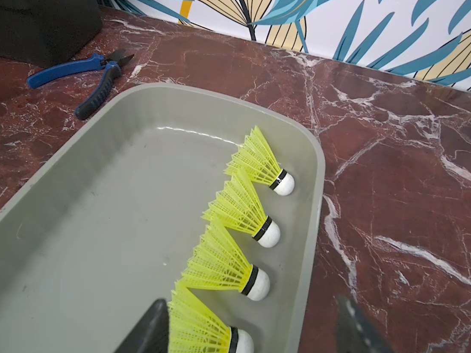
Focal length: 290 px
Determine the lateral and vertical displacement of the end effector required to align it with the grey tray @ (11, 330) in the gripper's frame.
Left by 203 millimeters, down by 148 millimeters
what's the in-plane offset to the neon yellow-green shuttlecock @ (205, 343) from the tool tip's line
Left by 36 millimeters, down by 132 millimeters
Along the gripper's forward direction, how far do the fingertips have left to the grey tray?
88 millimeters
